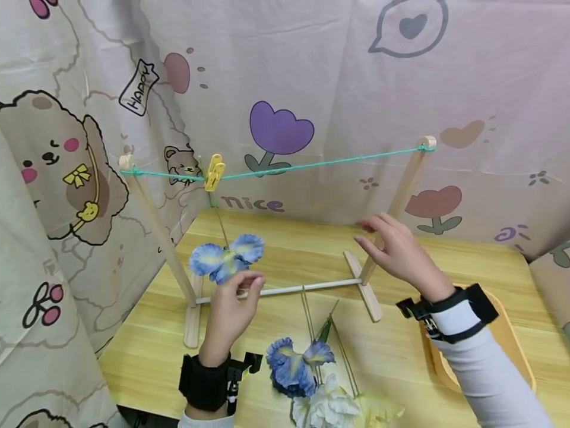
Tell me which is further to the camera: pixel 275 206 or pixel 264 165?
pixel 275 206

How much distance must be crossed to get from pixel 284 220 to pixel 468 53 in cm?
62.3

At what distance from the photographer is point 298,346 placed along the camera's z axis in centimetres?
59.8

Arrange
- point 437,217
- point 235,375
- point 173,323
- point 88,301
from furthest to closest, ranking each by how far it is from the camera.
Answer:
point 437,217, point 173,323, point 88,301, point 235,375

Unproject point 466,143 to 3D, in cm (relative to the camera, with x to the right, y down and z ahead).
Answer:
(37.5, -16.2, 55.0)

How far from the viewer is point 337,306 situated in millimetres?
655

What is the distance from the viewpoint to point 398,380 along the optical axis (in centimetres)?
52.4

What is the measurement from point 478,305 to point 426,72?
1.350 feet

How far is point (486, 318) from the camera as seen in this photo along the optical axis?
325 mm

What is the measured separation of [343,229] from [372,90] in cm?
47.5

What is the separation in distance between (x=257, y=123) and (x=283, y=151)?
9.3 centimetres

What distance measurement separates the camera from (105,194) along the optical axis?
0.53 meters

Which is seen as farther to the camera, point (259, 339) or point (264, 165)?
point (264, 165)

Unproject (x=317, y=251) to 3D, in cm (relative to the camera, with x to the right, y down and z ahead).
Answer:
(9.5, 12.3, 79.5)

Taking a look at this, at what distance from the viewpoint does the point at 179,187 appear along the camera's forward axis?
2.587ft

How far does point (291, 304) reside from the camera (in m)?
0.65

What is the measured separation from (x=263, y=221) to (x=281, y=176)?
21.0 cm

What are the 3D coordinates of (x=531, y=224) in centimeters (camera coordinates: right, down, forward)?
(66.2, 3.3, 71.2)

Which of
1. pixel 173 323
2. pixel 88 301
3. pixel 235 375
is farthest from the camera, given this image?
pixel 173 323

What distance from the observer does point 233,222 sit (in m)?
0.88

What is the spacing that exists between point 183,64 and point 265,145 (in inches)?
9.17

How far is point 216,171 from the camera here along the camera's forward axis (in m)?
0.35

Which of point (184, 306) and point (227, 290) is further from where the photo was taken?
point (184, 306)
